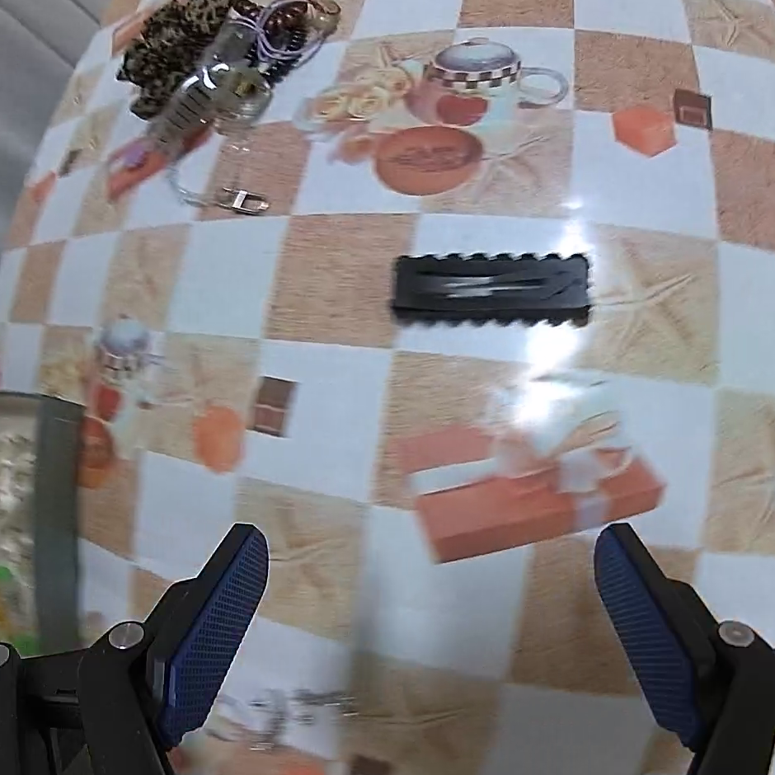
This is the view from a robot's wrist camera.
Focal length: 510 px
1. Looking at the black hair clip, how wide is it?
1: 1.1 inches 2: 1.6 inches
1: 1.1 inches
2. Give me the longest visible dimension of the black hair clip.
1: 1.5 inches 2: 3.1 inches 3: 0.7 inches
2: 3.1 inches
